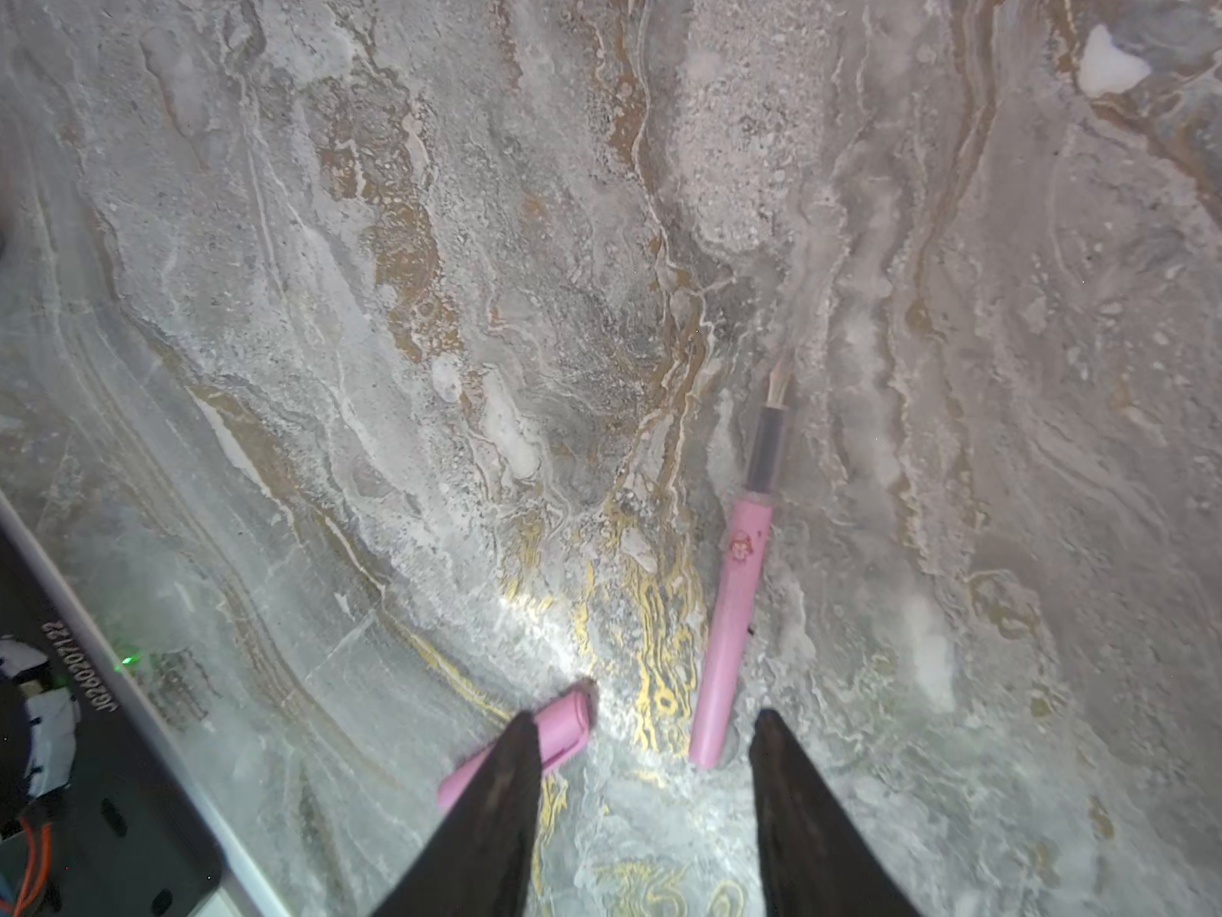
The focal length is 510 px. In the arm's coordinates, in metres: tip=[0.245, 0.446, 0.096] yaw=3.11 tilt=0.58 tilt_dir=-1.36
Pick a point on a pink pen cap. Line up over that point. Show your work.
Pink pen cap: at (560, 731)
Going straight down, the gripper lands at: (677, 636)
Gap right in the image ~ -0.037 m
Gap up in the image ~ -0.028 m
Image right, in the arm's axes = (cos(yaw), sin(yaw)) = (cos(3.11), sin(3.11)) = (-1.000, 0.032)
Image up, in the arm's axes = (-sin(yaw), cos(yaw)) = (-0.032, -1.000)
Move = gap right * image right + gap up * image up = -0.037 * (-1.000, 0.032) + (-0.028) * (-0.032, -1.000) = (0.038, 0.027) m
New position = tip + move = (0.245, 0.446) + (0.038, 0.027) = (0.283, 0.473) m
Length of the move = sqrt(0.038**2 + 0.027**2) = 0.047 m
Lined up already (within 0.02 m)? 0.047 >= 0.02, so no
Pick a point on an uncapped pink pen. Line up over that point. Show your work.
Uncapped pink pen: at (733, 620)
Going straight down, the gripper lands at: (677, 636)
Gap right in the image ~ 0.019 m
Gap up in the image ~ 0.007 m
Image right, in the arm's axes = (cos(yaw), sin(yaw)) = (cos(3.11), sin(3.11)) = (-1.000, 0.032)
Image up, in the arm's axes = (-sin(yaw), cos(yaw)) = (-0.032, -1.000)
Move = gap right * image right + gap up * image up = 0.019 * (-1.000, 0.032) + 0.007 * (-0.032, -1.000) = (-0.019, -0.006) m
New position = tip + move = (0.245, 0.446) + (-0.019, -0.006) = (0.226, 0.440) m
Length of the move = sqrt((-0.019)**2 + (-0.006)**2) = 0.01992 m
Lined up already (within 0.02 m)? 0.01992 < 0.02, so yes
